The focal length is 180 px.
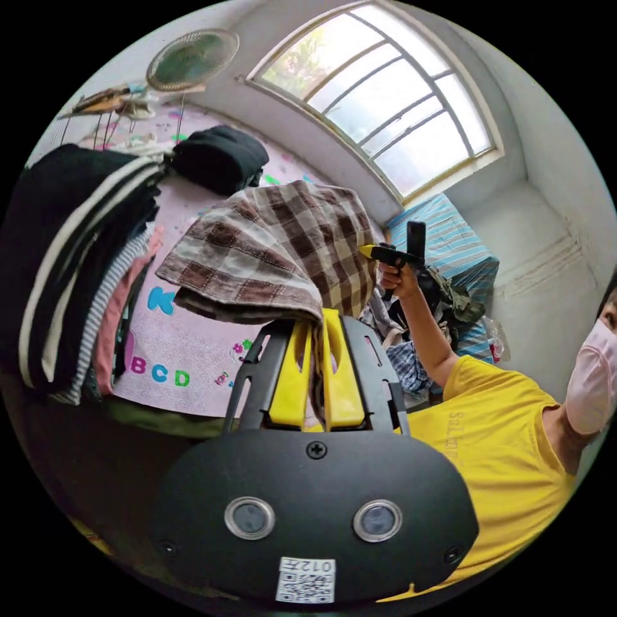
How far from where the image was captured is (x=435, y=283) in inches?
47.69

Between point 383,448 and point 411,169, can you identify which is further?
point 411,169

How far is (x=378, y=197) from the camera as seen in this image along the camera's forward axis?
214.9cm

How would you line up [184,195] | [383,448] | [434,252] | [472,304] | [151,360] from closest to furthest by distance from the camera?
[383,448] < [151,360] < [184,195] < [472,304] < [434,252]

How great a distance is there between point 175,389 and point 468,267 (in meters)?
2.362

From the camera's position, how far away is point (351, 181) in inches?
77.71

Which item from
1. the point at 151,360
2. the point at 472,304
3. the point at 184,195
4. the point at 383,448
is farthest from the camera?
the point at 472,304

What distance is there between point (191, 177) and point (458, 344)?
96.43 inches

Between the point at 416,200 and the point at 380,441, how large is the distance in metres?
3.229

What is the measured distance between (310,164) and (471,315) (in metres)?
2.481

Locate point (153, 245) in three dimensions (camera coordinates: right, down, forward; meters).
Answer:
(-0.529, -0.230, 0.447)

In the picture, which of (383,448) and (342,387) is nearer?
(383,448)

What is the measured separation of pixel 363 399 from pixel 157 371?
22.21 inches

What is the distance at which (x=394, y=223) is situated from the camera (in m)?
2.387

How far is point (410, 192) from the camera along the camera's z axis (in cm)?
222.8

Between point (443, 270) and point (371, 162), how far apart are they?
1663 mm

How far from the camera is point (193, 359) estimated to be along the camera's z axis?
1.541 feet

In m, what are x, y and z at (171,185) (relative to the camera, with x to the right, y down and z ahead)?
(-0.685, -0.635, 0.593)

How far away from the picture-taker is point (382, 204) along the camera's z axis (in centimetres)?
223.6

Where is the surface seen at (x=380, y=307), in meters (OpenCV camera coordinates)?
(0.480, -0.045, 1.182)

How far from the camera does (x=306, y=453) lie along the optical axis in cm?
4.6

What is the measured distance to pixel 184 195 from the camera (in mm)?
632
